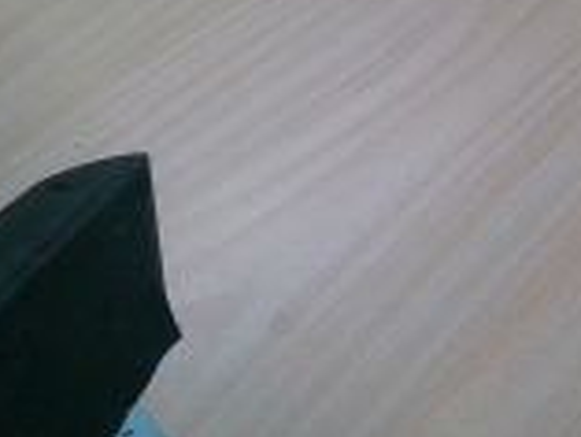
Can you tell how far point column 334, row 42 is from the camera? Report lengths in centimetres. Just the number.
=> 26.3
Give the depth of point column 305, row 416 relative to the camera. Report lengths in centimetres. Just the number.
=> 19.6
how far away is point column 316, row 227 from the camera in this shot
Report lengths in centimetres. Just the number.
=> 22.4
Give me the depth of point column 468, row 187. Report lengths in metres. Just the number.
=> 0.229
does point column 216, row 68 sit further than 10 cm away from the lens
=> Yep.
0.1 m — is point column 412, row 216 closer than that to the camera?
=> Nope.
